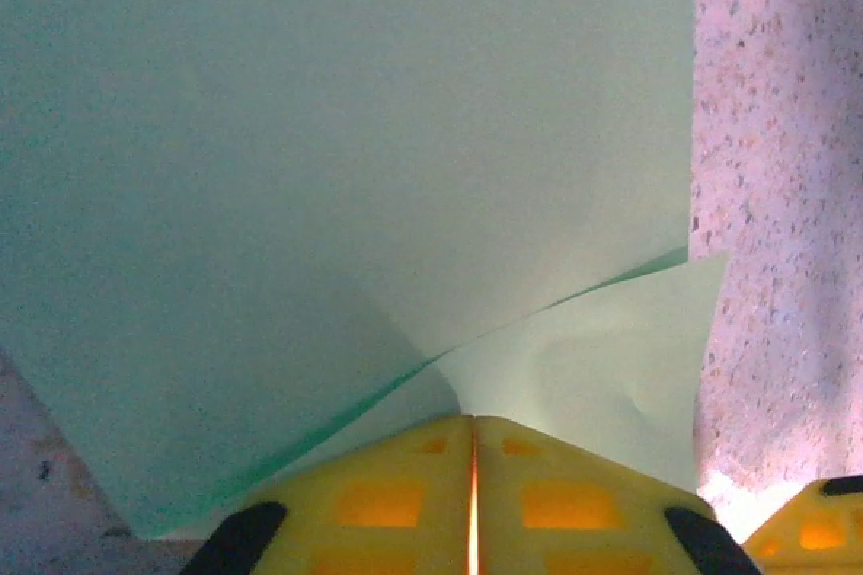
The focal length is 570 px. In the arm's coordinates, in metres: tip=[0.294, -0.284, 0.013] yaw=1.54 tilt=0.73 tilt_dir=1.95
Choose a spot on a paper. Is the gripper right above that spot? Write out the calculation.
Paper: at (325, 134)
Spot straight below the gripper: (464, 441)
Gap right in the image: about -0.023 m
Gap up in the image: about 0.051 m
Image right, in the arm's axes = (cos(yaw), sin(yaw)) = (cos(1.54), sin(1.54)) = (0.031, 1.000)
Image up, in the arm's axes = (-sin(yaw), cos(yaw)) = (-1.000, 0.031)
Move = gap right * image right + gap up * image up = -0.023 * (0.031, 1.000) + 0.051 * (-1.000, 0.031) = (-0.052, -0.021) m
Target = tip + move = (0.294, -0.284) + (-0.052, -0.021) = (0.242, -0.305) m
Length of the move = sqrt((-0.052)^2 + (-0.021)^2) = 0.056 m
Lined up (within 0.02 m)? 0.056 >= 0.02, so no
